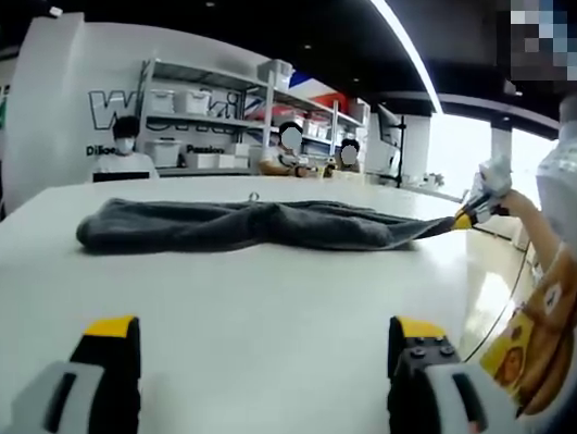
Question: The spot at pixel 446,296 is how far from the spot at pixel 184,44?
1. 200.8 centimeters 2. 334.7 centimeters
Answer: 2.

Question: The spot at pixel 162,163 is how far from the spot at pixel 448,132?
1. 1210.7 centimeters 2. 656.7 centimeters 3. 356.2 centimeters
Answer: 2.

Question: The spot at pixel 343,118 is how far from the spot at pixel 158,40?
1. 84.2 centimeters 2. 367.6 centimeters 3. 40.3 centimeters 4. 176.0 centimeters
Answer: 2.

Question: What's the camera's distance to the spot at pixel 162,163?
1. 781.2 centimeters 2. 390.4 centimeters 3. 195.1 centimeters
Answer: 3.

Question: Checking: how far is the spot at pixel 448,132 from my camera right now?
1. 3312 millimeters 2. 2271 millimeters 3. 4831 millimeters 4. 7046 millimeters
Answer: 3.

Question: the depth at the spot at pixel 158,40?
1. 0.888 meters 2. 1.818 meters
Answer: 2.

